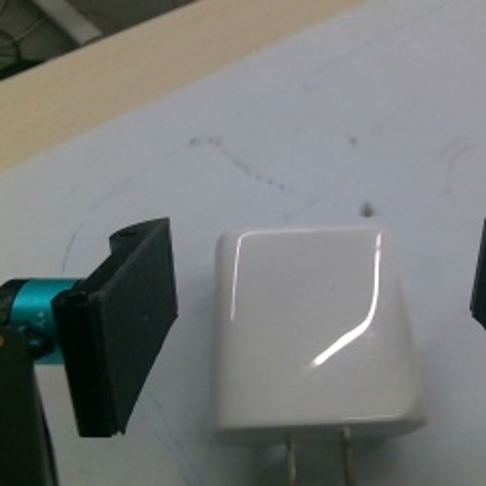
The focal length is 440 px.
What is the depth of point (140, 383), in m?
0.08
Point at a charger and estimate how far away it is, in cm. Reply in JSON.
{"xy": [316, 369], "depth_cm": 9.9}
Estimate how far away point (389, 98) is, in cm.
17.8
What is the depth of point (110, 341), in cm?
7.1
